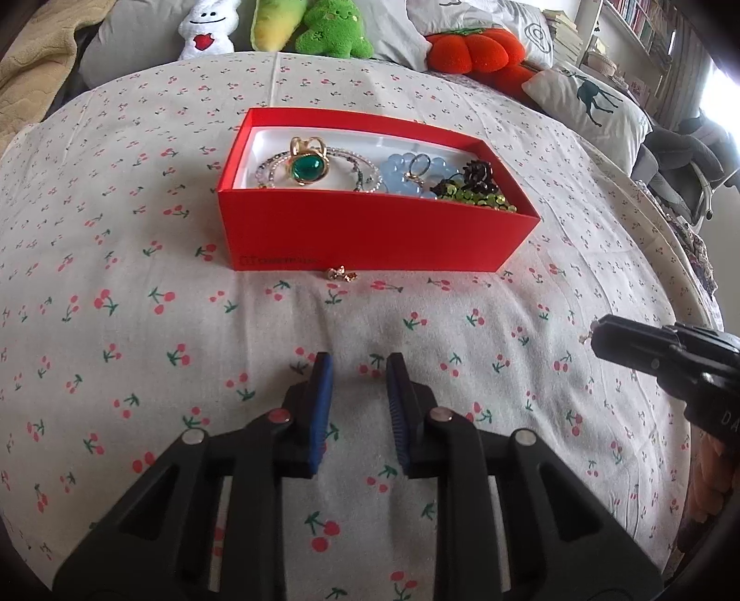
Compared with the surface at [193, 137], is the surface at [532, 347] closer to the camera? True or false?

True

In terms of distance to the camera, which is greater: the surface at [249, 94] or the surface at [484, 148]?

Probably the surface at [249, 94].

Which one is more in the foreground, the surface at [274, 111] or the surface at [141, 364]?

The nearer one is the surface at [141, 364].

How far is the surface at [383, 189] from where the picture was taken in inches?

Somewhere near 6.0 in.

